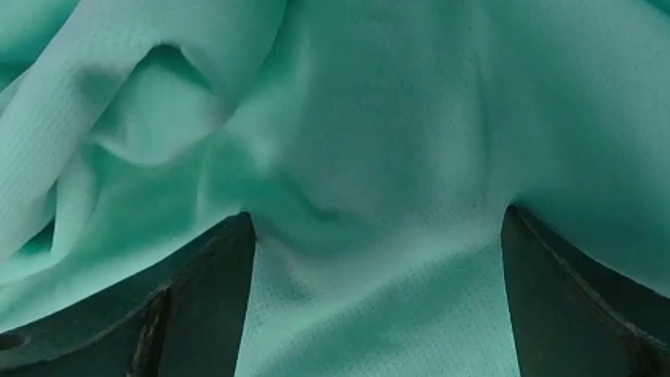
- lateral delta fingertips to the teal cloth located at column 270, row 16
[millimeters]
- About 21 mm left, I think.
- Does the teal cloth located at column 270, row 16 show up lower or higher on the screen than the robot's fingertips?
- In the picture, the teal cloth located at column 270, row 16 appears higher than the robot's fingertips.
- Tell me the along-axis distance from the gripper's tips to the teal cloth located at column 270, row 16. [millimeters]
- Around 20 mm forward.
